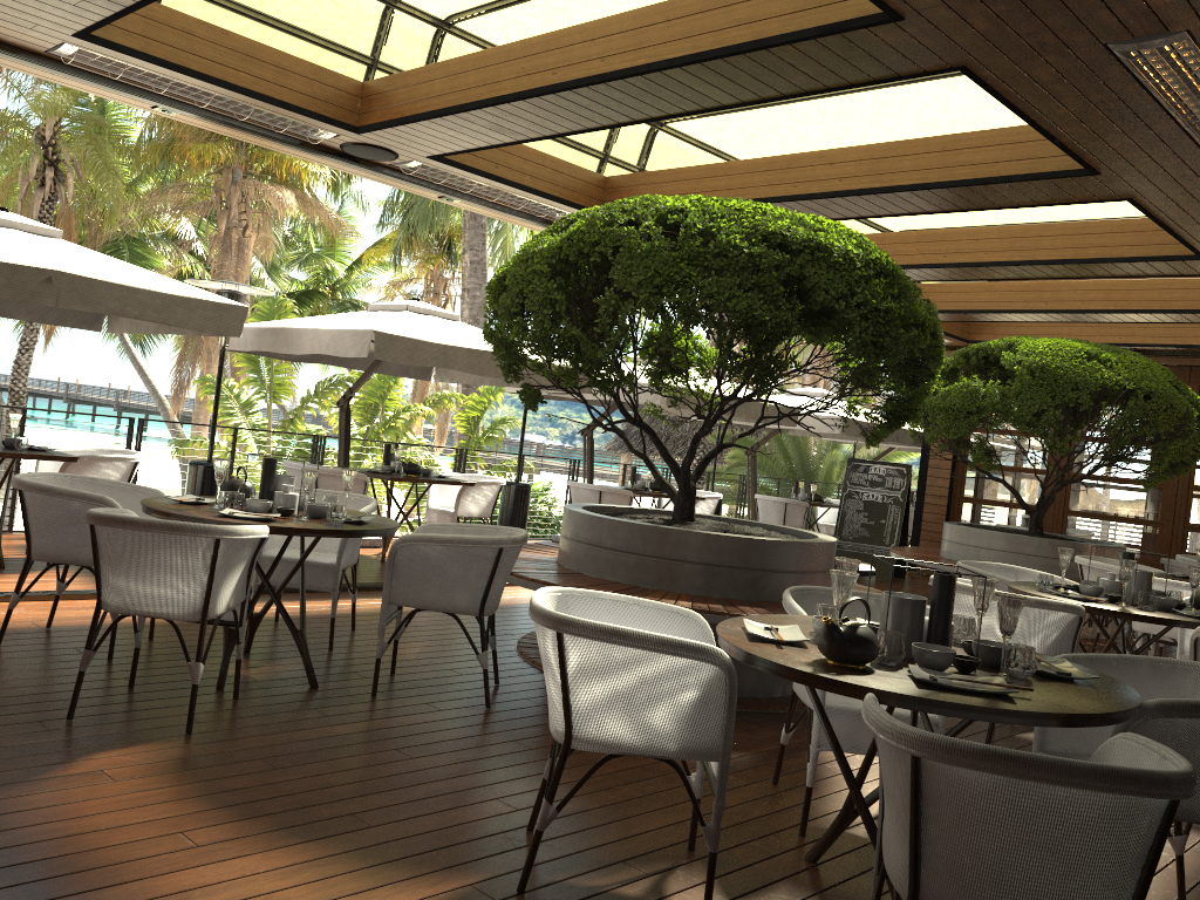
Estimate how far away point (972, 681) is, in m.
2.621
